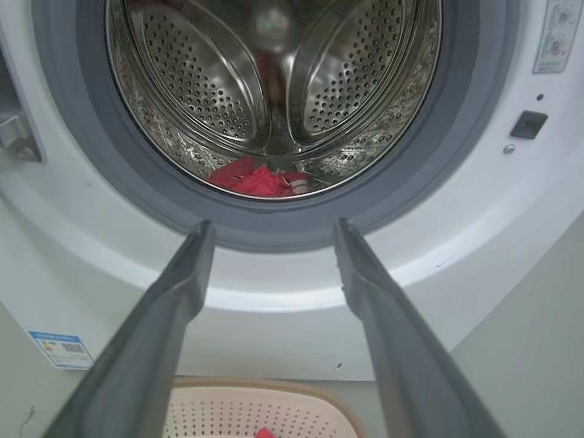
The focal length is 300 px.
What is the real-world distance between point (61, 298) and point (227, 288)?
0.649 feet

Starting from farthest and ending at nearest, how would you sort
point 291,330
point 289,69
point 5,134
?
1. point 289,69
2. point 291,330
3. point 5,134

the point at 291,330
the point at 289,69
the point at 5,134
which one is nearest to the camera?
the point at 5,134

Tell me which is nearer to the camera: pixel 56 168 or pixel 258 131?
pixel 56 168

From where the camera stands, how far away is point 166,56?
55.3cm

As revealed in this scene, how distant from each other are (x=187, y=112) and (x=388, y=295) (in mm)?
641

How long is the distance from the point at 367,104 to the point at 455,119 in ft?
1.342

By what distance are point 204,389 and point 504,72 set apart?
17.59 inches

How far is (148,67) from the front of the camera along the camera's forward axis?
557 mm

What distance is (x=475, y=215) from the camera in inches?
12.01

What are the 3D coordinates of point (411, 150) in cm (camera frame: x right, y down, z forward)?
(11.6, -6.7, 29.5)

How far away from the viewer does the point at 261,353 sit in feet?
1.434

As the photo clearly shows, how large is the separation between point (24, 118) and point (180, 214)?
0.478 feet

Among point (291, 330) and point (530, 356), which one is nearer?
point (291, 330)

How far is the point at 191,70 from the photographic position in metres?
0.567

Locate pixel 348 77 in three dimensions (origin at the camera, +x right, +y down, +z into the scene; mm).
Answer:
(112, -281, 591)

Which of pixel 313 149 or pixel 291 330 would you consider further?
pixel 313 149

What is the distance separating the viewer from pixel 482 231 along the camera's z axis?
305 mm

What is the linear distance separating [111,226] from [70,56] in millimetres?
162

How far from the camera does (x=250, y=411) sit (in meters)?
0.409

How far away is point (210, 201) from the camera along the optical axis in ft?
1.133

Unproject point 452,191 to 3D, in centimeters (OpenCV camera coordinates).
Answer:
(15.4, -2.6, 29.1)

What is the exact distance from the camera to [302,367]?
1.558 ft
